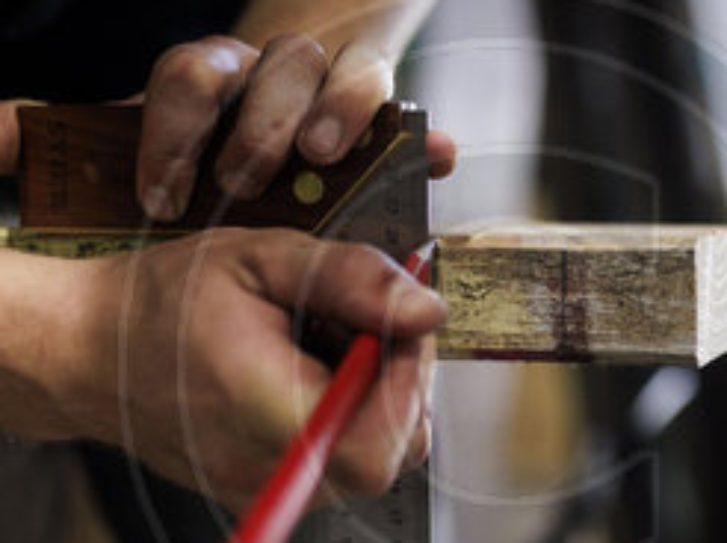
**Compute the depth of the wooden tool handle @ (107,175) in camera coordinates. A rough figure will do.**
689 mm

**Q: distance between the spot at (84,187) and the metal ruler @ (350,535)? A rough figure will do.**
151 mm

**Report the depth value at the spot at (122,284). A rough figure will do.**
634 mm

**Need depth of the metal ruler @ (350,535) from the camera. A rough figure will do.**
685 mm

